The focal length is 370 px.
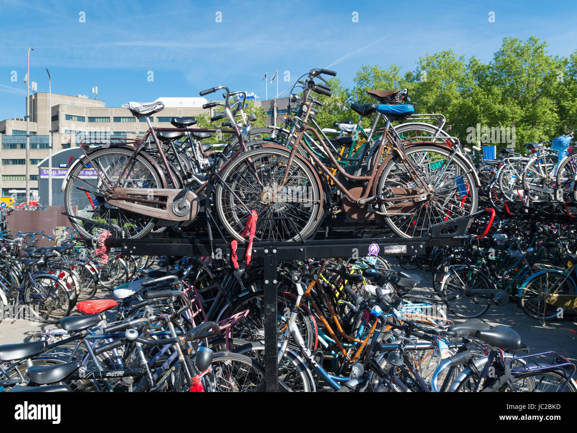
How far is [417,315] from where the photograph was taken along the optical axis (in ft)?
12.0

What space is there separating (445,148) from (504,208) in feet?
15.4

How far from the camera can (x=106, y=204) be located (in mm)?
3632

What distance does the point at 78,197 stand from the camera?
401 centimetres

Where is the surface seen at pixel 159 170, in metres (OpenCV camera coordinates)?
(-1.24, -0.44, 3.51)

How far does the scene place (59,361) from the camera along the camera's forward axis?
326 centimetres

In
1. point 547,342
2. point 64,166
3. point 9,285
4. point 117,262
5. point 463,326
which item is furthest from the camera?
point 64,166

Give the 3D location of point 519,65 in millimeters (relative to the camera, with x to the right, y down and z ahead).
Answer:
(13200, -8591, 20861)

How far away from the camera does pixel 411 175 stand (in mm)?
3302

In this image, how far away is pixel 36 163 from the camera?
186ft

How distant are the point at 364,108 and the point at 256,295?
2.30 metres

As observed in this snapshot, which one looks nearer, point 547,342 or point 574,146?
point 547,342

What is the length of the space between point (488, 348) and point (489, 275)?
428cm

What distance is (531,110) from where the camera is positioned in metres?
19.7

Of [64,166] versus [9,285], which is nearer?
[9,285]

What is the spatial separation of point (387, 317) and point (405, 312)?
2.24ft

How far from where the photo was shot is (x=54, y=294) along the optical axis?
6.76 metres

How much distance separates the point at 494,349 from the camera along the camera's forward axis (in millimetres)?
2781

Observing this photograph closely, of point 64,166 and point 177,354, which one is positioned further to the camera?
point 64,166

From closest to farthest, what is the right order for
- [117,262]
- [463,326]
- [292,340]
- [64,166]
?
[463,326] < [292,340] < [117,262] < [64,166]

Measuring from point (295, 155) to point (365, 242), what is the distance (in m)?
0.93

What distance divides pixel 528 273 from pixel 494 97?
17.1 meters

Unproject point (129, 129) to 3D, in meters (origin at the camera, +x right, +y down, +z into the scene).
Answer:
(-25.59, -14.06, 58.69)
